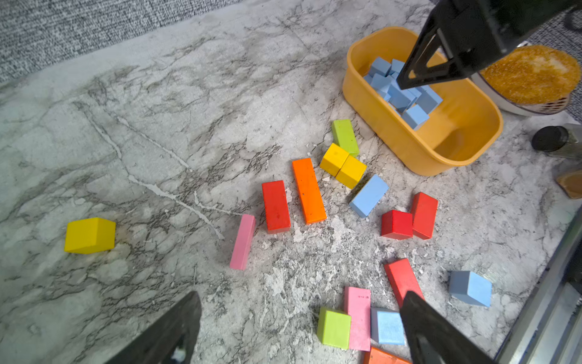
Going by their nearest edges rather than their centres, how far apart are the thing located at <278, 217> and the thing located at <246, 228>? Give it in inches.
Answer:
0.5
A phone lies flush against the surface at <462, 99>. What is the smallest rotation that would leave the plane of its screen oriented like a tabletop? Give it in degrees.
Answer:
83
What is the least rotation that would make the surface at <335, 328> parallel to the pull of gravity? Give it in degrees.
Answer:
89
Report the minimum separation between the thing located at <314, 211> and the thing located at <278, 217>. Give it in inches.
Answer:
0.9
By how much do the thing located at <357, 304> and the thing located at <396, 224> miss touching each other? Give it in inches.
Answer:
2.7
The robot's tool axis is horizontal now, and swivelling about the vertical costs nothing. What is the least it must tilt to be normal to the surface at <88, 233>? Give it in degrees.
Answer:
87
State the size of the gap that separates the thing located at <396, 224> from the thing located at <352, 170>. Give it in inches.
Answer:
2.1
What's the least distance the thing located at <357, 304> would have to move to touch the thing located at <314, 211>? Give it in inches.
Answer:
3.1
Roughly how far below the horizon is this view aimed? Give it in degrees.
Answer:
68
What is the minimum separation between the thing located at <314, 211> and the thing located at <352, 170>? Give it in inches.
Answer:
1.3
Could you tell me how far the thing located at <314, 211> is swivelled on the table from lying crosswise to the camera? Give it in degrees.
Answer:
77
